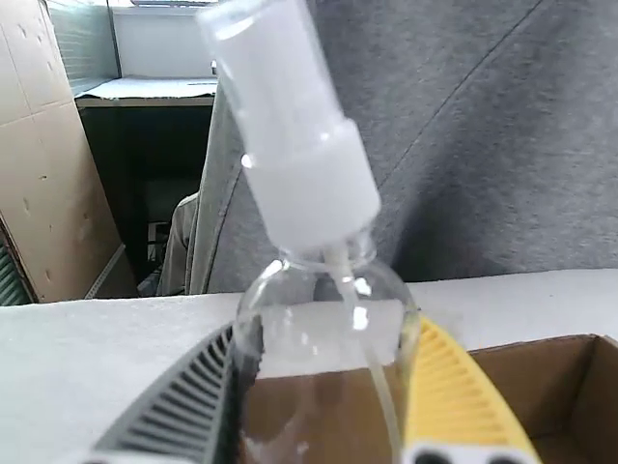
* **Distance (the surface at (47, 160), the surface at (155, 447)):** 106.5 centimetres
* **the surface at (47, 160) or the surface at (58, 441) in front:** the surface at (58, 441)
* **the surface at (163, 189) → the surface at (149, 370) length:** 130.0 centimetres
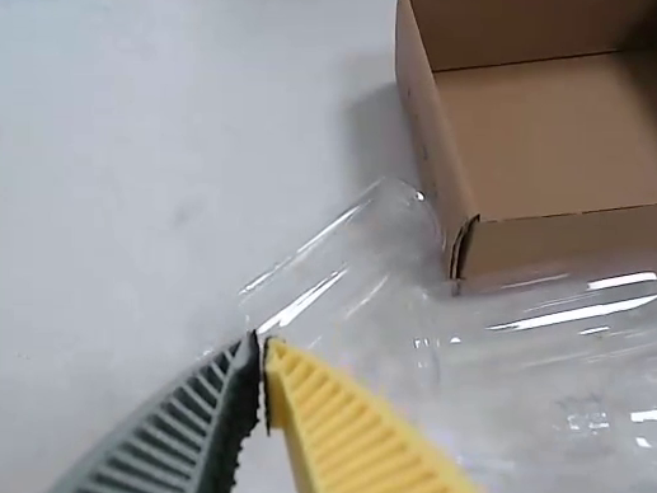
* **Distance (the surface at (404, 243), the box at (577, 242)):** 6.8 centimetres
* **the surface at (314, 90) or the box at (577, 242) in front:** the box at (577, 242)
* **the surface at (416, 489) → the surface at (575, 177) length:** 23.9 centimetres
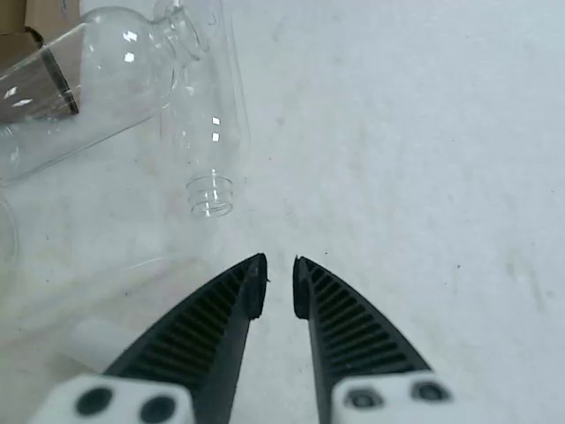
* **Distance (the open bottle at (207, 116), the surface at (47, 111)):** 7.9 centimetres
* **the open bottle at (207, 116) or the surface at (214, 298) in front:** the surface at (214, 298)
* **the surface at (134, 147) → the surface at (244, 91) length:** 6.9 centimetres
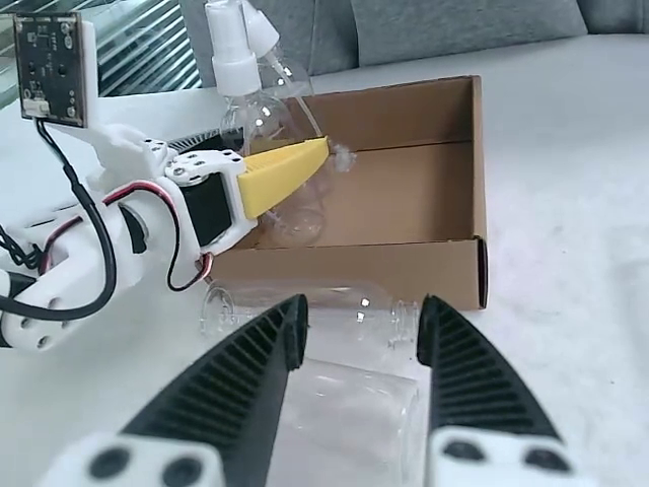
* **Distance (the surface at (606, 349), the box floor at (406, 193)):** 18.6 centimetres
* **the surface at (548, 365) or the box floor at (406, 193) in front:** the surface at (548, 365)
* **the surface at (170, 151) → the surface at (524, 412) length:** 20.2 centimetres
